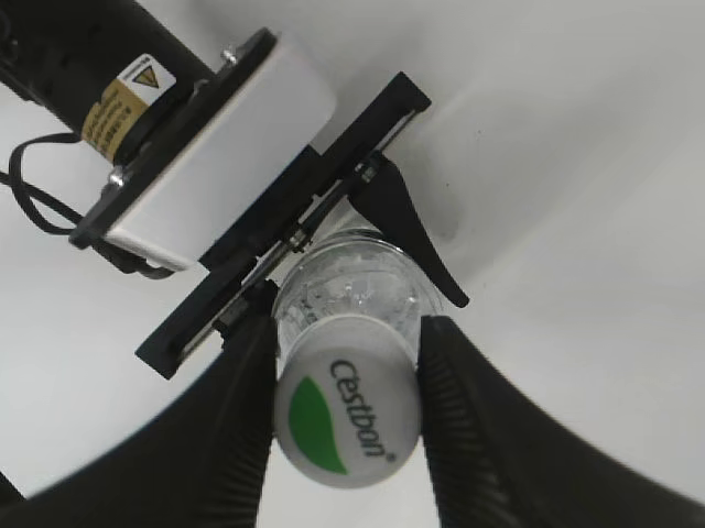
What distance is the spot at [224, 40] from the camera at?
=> About 258 millimetres.
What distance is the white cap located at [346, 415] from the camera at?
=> About 106 millimetres.
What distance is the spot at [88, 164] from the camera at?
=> About 272 millimetres.
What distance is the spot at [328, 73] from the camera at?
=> About 254 millimetres.
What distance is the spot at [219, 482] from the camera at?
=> About 72 millimetres.
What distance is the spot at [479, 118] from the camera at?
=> About 250 millimetres.
